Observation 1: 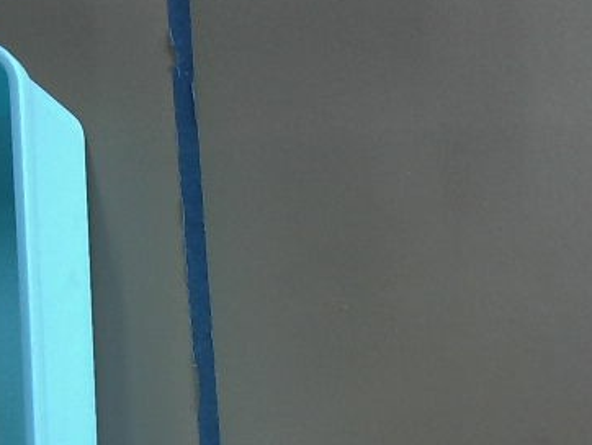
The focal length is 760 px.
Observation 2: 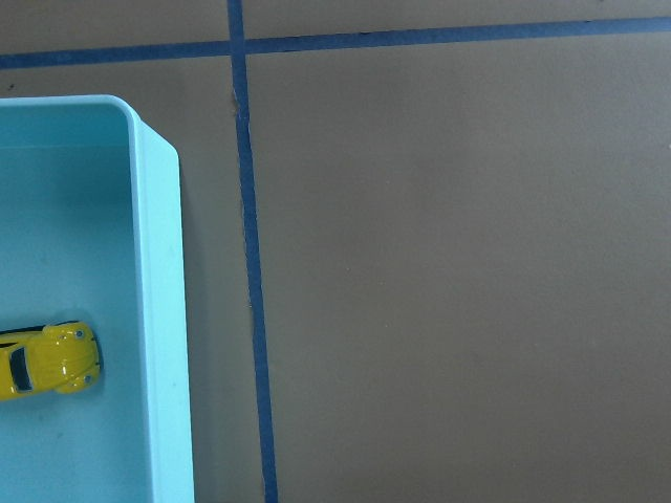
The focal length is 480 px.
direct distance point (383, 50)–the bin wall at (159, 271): 9 in.
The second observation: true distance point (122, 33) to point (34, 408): 11 in.
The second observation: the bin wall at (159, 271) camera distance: 12 in.
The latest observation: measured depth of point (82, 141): 13 in.
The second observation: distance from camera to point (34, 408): 14 in.
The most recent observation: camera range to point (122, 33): 13 in.
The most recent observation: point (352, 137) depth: 14 in.
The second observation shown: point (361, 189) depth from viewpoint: 14 in.
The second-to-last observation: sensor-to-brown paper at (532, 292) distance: 14 in.
